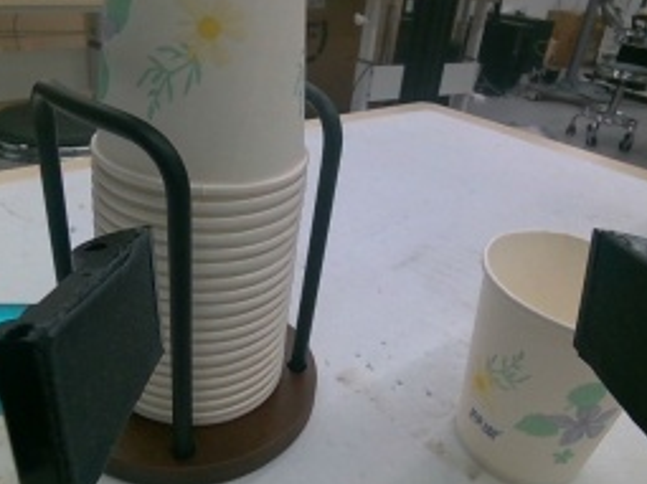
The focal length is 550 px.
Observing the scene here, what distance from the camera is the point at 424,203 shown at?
449 mm

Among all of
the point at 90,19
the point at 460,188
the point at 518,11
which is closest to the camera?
the point at 460,188

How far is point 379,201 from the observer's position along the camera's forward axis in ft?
1.45

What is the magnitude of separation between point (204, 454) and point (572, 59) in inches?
197.88

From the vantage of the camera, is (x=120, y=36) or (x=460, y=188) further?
(x=460, y=188)

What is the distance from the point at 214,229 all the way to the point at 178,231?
0.067ft

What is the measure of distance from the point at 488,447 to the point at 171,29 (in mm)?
183

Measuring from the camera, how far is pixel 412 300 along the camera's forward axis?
32.1 centimetres

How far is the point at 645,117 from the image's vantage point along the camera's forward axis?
3899 mm

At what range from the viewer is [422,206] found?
44.5 centimetres

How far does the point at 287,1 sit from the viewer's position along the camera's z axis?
153 millimetres

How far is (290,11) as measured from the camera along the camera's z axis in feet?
0.51

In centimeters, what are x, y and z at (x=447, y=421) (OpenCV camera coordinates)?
(5.4, 7.9, 23.9)

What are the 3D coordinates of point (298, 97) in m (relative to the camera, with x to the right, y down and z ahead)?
(-0.008, -0.045, 0.171)

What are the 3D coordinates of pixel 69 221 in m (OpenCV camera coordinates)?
(-0.165, -0.013, 0.357)

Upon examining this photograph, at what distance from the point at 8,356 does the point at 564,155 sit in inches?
25.59

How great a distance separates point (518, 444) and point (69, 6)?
1407 millimetres

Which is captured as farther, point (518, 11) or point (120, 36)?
point (518, 11)

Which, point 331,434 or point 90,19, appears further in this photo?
point 90,19

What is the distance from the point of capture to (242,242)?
17.5cm

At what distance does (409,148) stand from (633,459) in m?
0.40

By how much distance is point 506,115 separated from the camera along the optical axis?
3.46m

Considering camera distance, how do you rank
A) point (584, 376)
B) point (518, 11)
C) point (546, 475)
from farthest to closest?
point (518, 11) > point (546, 475) > point (584, 376)
